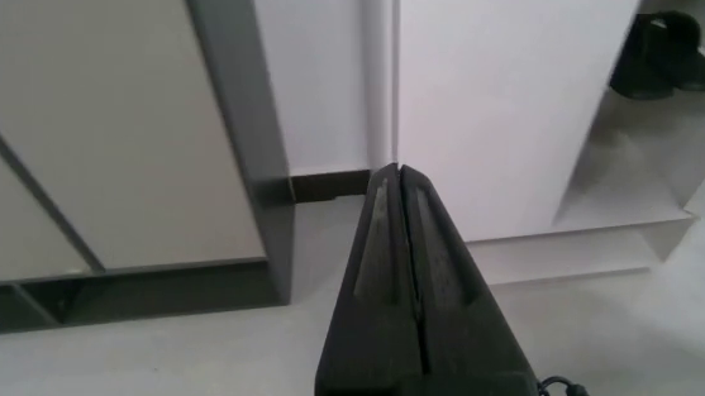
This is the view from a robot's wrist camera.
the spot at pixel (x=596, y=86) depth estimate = 43.5 cm
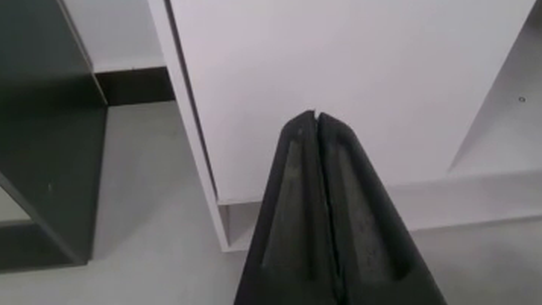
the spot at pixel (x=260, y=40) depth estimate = 32.2 cm
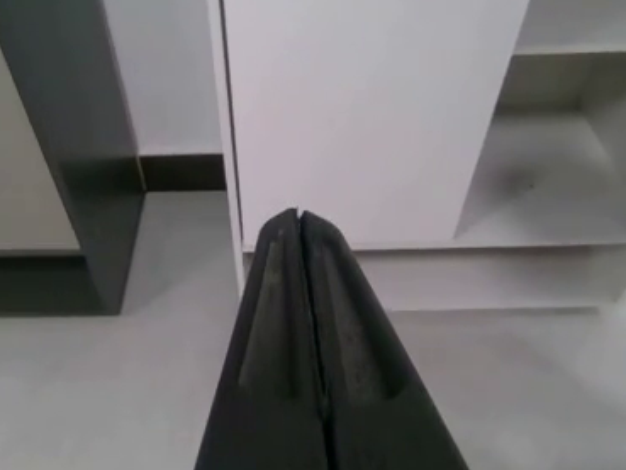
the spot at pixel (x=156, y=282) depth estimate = 73.2 cm
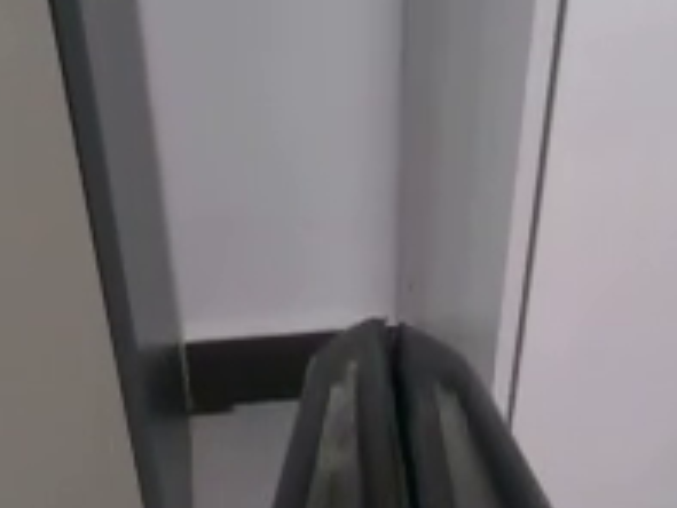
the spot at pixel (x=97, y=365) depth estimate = 48.7 cm
